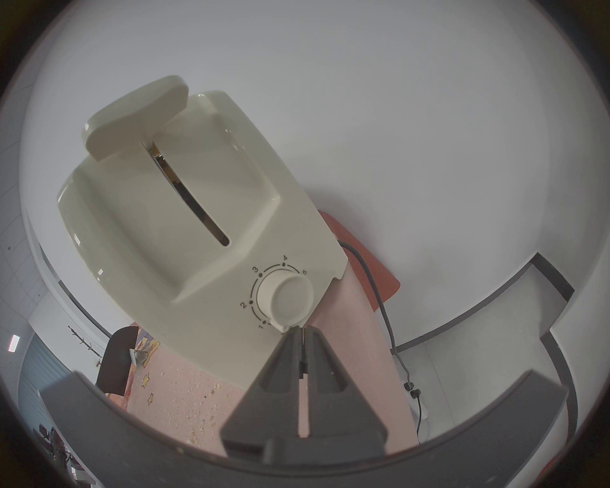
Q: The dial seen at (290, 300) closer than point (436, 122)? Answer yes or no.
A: yes
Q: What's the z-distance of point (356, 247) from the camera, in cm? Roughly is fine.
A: 29 cm
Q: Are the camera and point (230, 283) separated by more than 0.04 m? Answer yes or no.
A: yes
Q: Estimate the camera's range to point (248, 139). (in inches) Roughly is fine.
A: 3 in
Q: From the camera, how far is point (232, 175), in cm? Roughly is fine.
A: 8 cm
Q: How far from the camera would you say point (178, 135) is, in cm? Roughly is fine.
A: 6 cm
